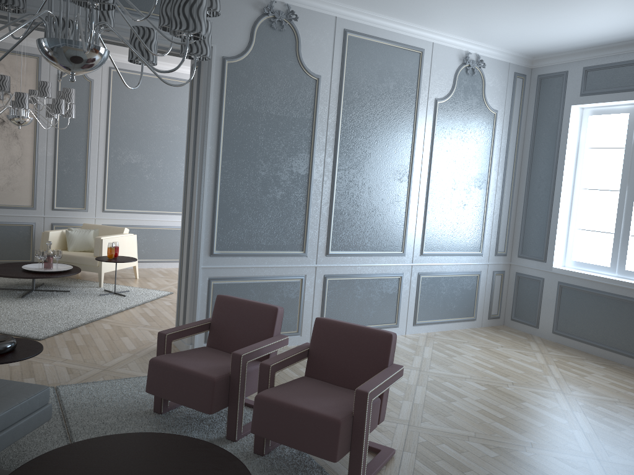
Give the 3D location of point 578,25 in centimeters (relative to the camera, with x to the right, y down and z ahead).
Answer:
(208, -161, 436)

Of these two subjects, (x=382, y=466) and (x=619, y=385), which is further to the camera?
(x=619, y=385)

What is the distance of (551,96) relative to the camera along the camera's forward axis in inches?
211

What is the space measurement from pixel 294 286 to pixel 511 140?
2.76 metres

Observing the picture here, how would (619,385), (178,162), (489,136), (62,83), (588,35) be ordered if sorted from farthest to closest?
(178,162)
(62,83)
(489,136)
(588,35)
(619,385)

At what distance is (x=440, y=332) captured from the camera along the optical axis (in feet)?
17.3

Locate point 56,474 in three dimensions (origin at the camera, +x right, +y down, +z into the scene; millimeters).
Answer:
(-928, 878, 1951)

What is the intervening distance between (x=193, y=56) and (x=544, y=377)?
11.6ft

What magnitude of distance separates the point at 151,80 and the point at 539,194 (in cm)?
498

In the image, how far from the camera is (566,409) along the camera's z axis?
3574mm

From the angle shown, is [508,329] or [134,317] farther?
[508,329]

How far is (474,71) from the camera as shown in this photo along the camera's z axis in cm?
514

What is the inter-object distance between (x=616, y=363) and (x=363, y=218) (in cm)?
250

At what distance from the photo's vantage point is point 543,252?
5.39 metres

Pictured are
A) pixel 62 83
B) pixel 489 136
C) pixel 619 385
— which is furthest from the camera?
pixel 62 83

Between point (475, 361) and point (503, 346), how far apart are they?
25.4 inches

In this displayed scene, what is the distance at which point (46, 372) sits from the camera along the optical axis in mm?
3513

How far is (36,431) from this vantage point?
2.71m

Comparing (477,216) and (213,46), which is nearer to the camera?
(213,46)

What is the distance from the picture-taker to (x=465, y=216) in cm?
532

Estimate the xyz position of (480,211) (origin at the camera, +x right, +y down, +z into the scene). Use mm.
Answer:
(1616, -159, 5418)

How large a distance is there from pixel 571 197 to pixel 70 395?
4.62m

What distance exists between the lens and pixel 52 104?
5131 mm
